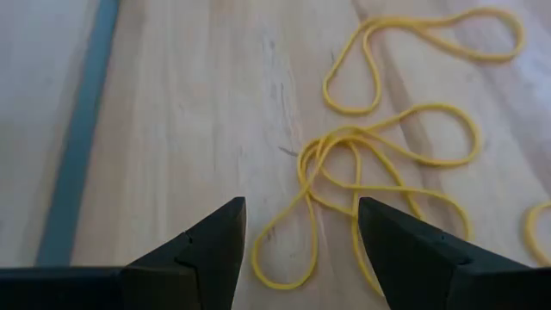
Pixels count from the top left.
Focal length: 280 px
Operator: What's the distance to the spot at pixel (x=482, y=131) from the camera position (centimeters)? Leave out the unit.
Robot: 12.9
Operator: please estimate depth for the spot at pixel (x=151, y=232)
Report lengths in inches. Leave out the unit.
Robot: 4.9
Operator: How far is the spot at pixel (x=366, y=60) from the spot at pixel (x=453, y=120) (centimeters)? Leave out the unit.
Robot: 5.5
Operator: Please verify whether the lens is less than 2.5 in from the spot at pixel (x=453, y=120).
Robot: No
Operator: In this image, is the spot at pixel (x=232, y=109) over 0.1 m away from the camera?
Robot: Yes
